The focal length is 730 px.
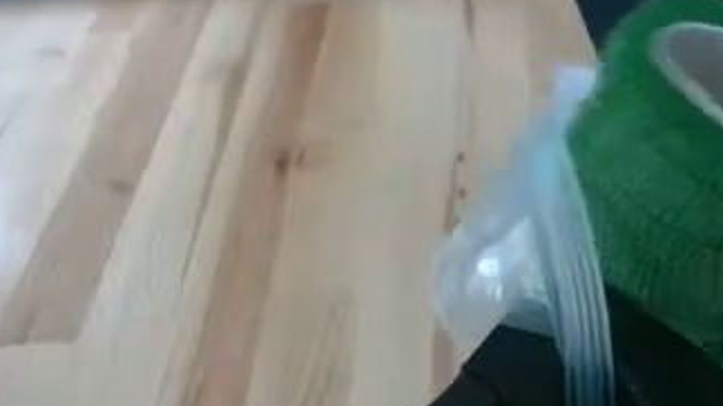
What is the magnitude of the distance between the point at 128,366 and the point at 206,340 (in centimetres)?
3.5

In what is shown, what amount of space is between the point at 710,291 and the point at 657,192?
0.016 meters

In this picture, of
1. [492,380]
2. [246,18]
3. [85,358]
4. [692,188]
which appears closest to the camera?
[492,380]

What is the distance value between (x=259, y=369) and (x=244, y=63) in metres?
0.233

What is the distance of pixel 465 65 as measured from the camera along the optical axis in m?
0.443

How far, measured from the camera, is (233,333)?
346mm

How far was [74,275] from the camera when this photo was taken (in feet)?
1.290

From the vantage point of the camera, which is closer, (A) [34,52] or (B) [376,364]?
(B) [376,364]

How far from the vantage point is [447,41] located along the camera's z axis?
1.519ft

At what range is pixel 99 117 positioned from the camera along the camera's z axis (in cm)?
48.2

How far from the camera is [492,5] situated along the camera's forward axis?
48.1 centimetres

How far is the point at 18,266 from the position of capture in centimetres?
40.6

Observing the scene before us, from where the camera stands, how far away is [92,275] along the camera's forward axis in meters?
0.390

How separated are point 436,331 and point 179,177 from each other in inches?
7.27

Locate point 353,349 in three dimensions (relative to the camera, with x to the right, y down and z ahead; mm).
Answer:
(-2, 64, 325)

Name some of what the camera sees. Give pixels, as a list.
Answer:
- clear wrapper [558,335]

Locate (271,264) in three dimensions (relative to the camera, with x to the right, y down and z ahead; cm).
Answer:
(-4.2, 3.0, 36.8)

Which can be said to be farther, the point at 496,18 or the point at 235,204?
the point at 496,18
